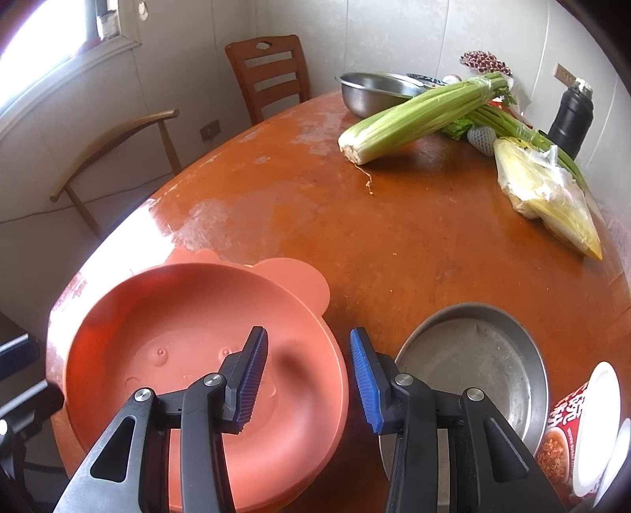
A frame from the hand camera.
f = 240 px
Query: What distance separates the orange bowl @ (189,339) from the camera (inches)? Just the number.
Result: 4.9
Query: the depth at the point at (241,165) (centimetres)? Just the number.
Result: 25.1
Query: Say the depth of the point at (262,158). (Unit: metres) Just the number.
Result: 0.258
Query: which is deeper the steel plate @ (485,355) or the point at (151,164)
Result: point at (151,164)
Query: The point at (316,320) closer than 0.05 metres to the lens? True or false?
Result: False.
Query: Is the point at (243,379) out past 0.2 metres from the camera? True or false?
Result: False.
